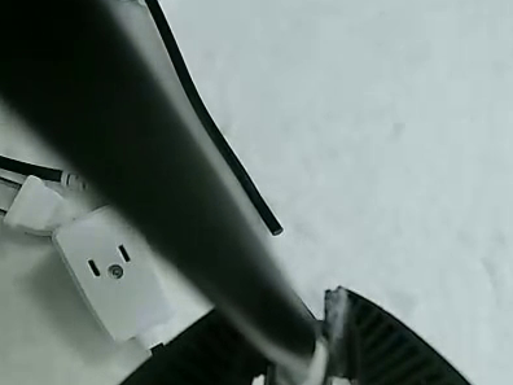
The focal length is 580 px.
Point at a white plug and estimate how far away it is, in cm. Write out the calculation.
Pixel: (108, 258)
Edge pixels: (86, 216), (147, 332)
Apparent span = sqrt((147 - 86)**2 + (332 - 216)**2) = 131 px
Physical span ~ 4.9 cm
Depth = focal length * physical span / apparent span = 580 * 4.9 / 131 = 21.7 cm
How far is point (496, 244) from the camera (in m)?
0.273
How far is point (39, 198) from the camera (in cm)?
23.7
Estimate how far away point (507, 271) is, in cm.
27.0
